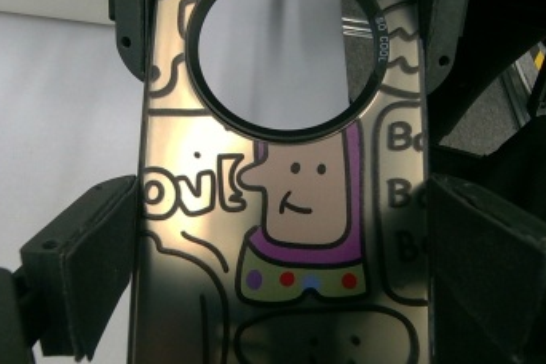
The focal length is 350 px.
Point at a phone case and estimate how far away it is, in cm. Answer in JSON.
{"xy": [280, 272], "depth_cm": 8.3}
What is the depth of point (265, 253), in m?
0.083
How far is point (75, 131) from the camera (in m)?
0.213
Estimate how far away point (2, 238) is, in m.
0.181
